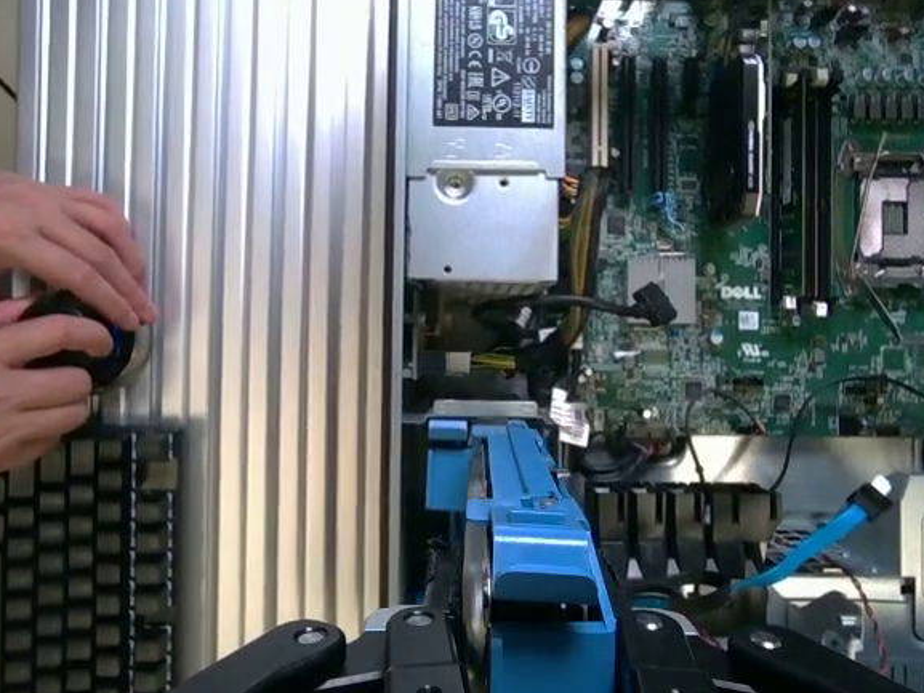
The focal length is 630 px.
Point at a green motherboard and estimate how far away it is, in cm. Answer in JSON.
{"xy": [743, 264], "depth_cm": 41.2}
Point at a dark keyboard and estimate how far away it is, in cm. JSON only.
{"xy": [66, 567], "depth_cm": 39.5}
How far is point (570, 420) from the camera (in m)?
0.35
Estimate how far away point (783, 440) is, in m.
0.42
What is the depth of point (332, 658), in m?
0.09
